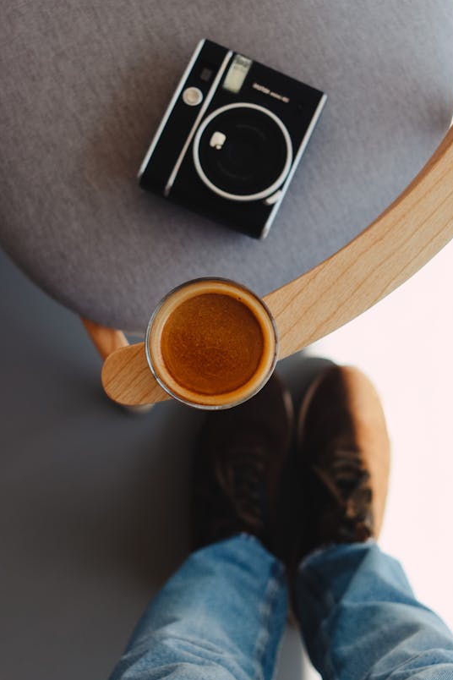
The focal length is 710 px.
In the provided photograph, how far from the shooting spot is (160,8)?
0.67 meters

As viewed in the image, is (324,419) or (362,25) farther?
(324,419)

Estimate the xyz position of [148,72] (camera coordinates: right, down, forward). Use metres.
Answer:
(-0.07, -0.25, 0.67)

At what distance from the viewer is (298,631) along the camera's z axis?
1.05m

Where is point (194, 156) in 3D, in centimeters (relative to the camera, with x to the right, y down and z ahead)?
(-3, -17, 64)

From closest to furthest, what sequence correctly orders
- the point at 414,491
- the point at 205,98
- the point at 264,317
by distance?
the point at 264,317 < the point at 205,98 < the point at 414,491

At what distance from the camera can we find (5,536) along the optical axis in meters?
1.03

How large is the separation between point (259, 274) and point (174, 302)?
0.18 meters

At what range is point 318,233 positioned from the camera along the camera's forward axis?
0.69 meters

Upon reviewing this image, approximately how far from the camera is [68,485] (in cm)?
105

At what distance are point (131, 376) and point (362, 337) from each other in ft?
2.11

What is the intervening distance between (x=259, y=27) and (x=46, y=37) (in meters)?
0.20

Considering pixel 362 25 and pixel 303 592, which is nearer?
pixel 362 25

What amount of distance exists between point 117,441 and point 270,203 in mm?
526

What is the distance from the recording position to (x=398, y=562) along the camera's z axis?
0.97 metres

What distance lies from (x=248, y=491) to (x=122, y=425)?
0.69 feet

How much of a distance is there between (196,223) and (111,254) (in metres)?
0.09

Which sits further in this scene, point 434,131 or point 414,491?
point 414,491

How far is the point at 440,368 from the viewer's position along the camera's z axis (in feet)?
3.66

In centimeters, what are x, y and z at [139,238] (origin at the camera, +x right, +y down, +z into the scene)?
(-8, -10, 68)

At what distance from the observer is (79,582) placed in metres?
1.04

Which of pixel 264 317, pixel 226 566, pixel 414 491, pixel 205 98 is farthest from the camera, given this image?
pixel 414 491

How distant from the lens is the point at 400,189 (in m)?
0.70
